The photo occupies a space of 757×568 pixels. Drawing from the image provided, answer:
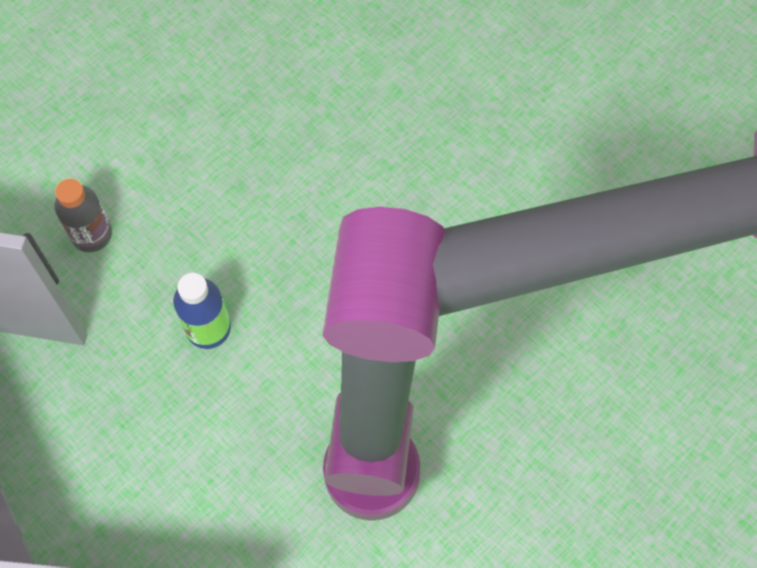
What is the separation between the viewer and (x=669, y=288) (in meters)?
1.48

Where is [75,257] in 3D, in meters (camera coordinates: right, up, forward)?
(-0.357, 0.032, 1.512)

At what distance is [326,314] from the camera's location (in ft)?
2.95

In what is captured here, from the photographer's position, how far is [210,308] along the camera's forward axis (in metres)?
1.38

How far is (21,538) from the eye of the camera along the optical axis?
136.5 cm

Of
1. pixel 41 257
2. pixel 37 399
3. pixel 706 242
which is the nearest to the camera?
pixel 706 242

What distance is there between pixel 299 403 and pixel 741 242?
548 mm

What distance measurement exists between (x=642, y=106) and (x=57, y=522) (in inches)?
33.22

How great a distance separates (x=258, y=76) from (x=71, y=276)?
343 millimetres

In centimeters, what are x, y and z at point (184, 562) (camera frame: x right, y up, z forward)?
(-20.7, -29.6, 136.7)

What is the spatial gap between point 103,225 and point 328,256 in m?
0.26

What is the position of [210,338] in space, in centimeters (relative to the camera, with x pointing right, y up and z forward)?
(-18.7, -6.1, 143.4)

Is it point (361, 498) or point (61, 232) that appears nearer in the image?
point (361, 498)

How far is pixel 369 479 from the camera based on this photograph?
4.110 ft

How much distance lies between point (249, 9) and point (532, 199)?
444 millimetres

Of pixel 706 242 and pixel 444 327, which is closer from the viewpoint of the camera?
pixel 706 242

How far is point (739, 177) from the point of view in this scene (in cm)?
99.9

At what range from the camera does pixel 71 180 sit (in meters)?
1.43

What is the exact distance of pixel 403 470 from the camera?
1.27m

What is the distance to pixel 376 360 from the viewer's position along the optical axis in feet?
3.07

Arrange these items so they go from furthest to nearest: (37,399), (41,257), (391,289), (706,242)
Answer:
(37,399) → (41,257) → (706,242) → (391,289)

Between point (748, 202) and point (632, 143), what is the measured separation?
57.3cm
